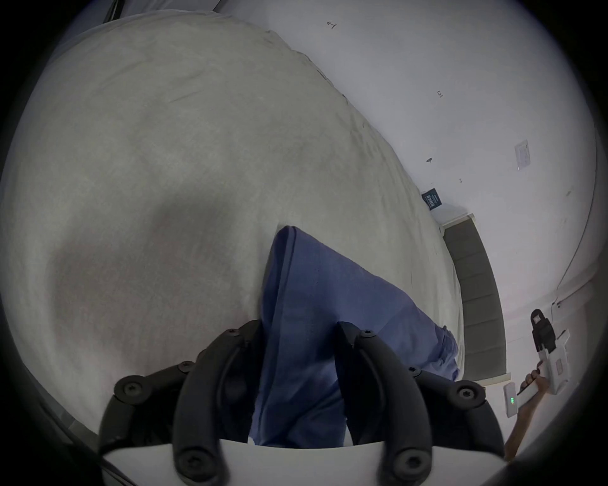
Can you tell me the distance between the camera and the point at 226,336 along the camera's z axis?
0.078m

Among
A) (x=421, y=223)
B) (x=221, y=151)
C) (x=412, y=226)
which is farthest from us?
(x=421, y=223)

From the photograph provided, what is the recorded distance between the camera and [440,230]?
1.135m

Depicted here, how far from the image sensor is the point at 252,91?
19.3cm

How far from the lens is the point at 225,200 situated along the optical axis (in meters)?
0.129

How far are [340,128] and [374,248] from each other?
29.1 centimetres

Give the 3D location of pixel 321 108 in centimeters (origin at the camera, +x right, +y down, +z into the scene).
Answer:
(3.9, -30.6, 33.2)

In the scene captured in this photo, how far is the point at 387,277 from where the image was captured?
263 mm

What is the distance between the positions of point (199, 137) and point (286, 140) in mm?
111

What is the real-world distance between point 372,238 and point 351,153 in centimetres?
18.7

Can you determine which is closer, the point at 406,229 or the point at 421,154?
the point at 406,229

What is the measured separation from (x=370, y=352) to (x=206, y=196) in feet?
0.470

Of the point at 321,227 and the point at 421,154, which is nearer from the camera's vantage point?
the point at 321,227

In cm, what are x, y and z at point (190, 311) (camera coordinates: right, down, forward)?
(-6.9, 4.1, 9.1)

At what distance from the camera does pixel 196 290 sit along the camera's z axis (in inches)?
3.84

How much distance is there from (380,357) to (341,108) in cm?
64.3

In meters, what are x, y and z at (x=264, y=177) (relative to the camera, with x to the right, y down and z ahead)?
(-0.038, -0.064, 0.162)

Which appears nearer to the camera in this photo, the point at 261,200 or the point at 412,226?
the point at 261,200

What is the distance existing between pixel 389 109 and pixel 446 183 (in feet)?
2.128

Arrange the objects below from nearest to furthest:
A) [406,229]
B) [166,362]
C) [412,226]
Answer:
[166,362]
[406,229]
[412,226]

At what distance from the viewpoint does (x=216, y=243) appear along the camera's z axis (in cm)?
11.5

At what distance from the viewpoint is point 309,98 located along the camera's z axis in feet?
1.025

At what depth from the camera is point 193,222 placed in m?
0.108
